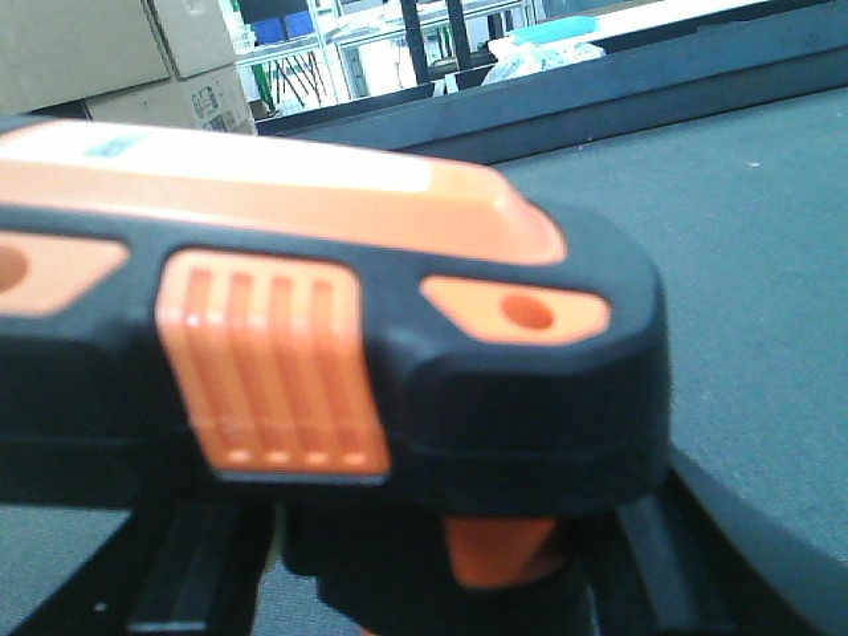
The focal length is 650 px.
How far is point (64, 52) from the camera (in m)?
0.710
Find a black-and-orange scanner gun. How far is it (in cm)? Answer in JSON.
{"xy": [361, 338], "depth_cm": 6.2}
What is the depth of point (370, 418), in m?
0.065
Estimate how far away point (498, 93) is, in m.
0.692
